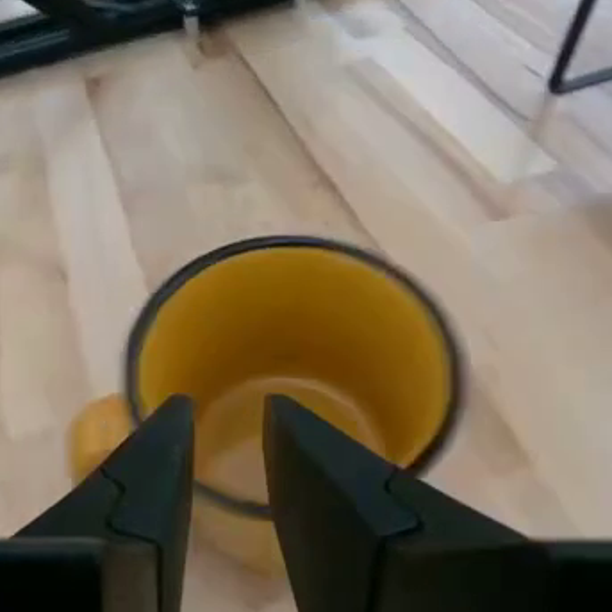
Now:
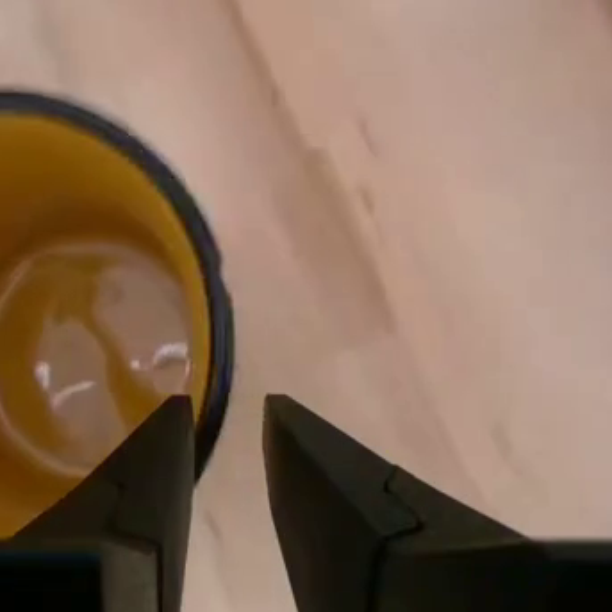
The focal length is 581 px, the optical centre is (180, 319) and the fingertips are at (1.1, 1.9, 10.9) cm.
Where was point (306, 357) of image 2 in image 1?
[466, 482]
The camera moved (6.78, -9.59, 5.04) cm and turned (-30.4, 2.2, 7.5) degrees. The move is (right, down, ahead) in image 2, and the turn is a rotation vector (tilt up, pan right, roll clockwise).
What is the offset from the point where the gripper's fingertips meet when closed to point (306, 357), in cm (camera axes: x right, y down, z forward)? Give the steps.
In image 1: (466, 482)
Lens distortion: small
Corrected for the turn = (466, 482) rotated by (30.4, -2.2, -7.5) degrees = (440, 129)
Parallax in y = 129 − 357 = -228 px
Pixels from centre = 129 − 319 = -190 px
Depth = (focal length × move down − pixels from centre × move ahead) / parallax = (581 × (-9.59) − (-190) × 5.04) / (-228) = (-5571.79 − (-957.6)) / (-228) = -4614.19 / (-228) = 20.2 cm
Right of the camera = (x − centre x) × depth / focal length = (306 − 180) × 20.2 / 581 = 4.4 cm
Down from the camera = (y − centre y) × depth / focal length = (357 − 319) × 20.2 / 581 = 1.3 cm
Offset = (right, down, depth) − fingertips = (4.4, 1.3, 20.2) − (1.1, 1.9, 10.9) = (3.3, -0.6, 9.3) cm
Is that point where the fingertips would close? no
